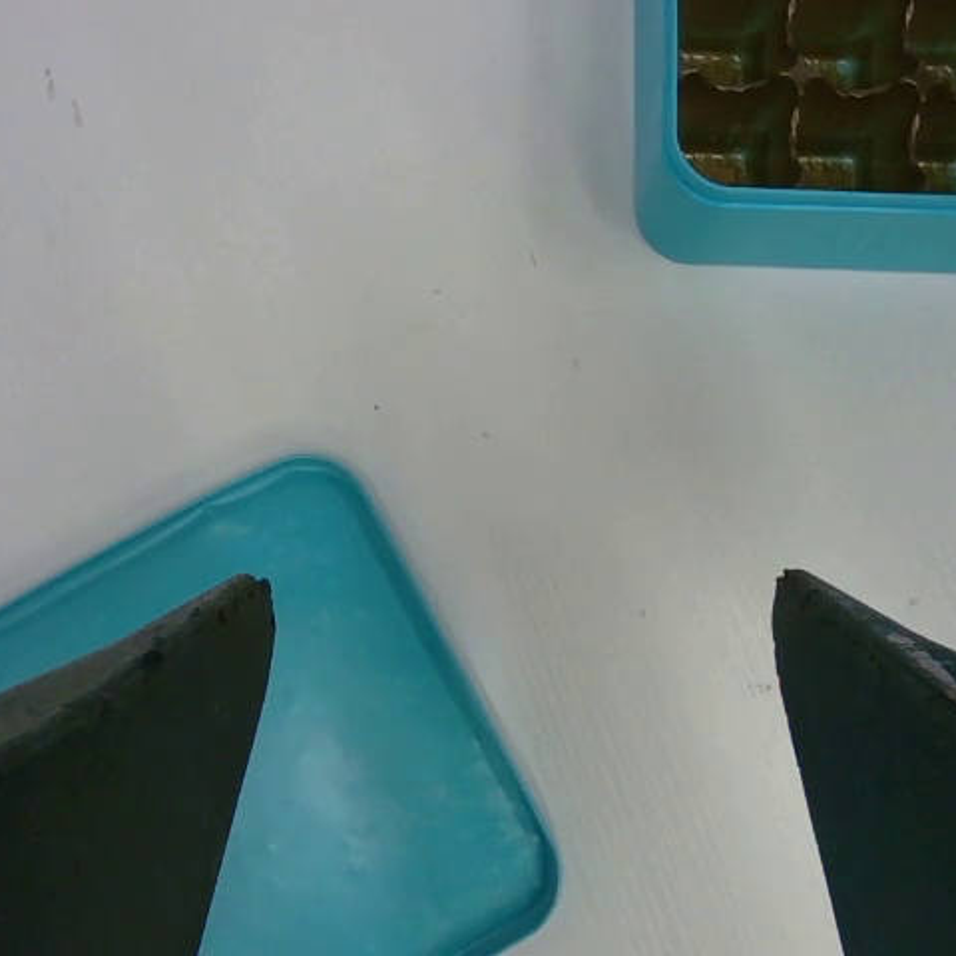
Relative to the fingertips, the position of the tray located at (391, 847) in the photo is lower.
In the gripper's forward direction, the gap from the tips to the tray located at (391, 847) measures 1 centimeter.
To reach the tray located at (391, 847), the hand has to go left.
